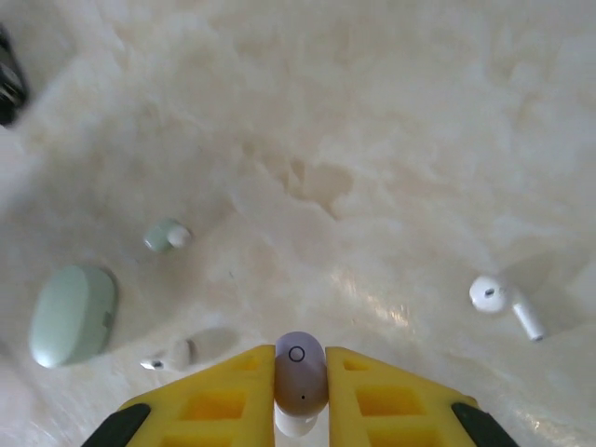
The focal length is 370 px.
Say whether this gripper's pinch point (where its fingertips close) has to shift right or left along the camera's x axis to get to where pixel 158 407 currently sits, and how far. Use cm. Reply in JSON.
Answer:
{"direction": "left", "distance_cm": 2.5}

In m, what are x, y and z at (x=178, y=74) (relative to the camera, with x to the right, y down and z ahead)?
(-0.087, -0.110, 0.263)

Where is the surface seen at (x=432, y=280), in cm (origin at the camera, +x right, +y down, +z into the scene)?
(6.2, 2.5, 16.9)

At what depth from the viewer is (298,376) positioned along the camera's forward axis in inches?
3.47

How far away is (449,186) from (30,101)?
1.161ft

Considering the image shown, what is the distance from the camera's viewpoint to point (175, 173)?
240 mm

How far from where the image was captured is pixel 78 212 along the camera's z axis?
10.34 inches

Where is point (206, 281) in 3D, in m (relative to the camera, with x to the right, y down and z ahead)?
(-0.053, 0.031, 0.211)

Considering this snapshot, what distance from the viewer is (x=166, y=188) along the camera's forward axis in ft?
0.786

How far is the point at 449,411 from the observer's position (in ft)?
0.201

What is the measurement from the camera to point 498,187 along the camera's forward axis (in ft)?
0.556

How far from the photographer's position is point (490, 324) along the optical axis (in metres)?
0.157

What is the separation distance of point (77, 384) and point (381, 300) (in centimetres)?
19.3

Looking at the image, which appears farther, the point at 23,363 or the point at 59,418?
the point at 23,363

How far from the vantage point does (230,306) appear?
202mm

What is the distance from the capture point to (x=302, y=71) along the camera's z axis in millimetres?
226

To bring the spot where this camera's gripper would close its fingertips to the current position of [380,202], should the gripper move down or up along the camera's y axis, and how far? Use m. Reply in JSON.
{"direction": "up", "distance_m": 0.048}

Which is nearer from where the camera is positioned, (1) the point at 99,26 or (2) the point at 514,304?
(2) the point at 514,304

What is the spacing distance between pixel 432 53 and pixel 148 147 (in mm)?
191

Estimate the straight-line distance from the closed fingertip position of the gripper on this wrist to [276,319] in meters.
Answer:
0.099

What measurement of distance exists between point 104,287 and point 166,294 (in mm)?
38

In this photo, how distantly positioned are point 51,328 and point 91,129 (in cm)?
15.3

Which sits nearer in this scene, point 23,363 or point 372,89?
point 372,89

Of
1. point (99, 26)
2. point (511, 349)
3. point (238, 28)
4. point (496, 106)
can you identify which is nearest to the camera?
point (511, 349)

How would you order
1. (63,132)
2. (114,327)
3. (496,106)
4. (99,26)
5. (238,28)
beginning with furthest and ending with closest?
(99,26), (63,132), (238,28), (114,327), (496,106)

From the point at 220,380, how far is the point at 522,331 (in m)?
0.136

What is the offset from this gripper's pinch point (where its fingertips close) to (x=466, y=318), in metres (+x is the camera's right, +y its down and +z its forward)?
(0.073, 0.005, 0.067)
